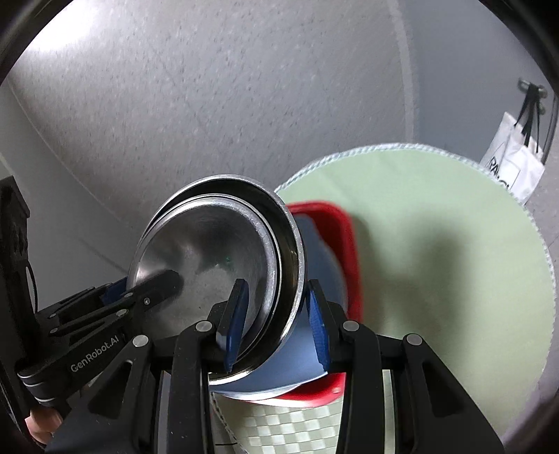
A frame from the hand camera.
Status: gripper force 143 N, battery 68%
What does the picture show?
A black gripper reaches toward a shiny metal bowl, with a blue dish and a red item behind it on a pale green surface.
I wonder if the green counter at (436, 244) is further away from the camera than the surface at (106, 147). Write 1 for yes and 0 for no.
0
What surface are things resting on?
A pale green surface with a rounded edge
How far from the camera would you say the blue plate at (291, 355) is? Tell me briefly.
The depth is 14.8 cm.
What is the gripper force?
The gripper force is 143 N.
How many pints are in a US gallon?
8 pints
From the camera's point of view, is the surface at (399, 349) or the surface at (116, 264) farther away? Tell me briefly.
The surface at (116, 264) is the more distant one.
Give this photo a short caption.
Gripper at a shiny metal bowl
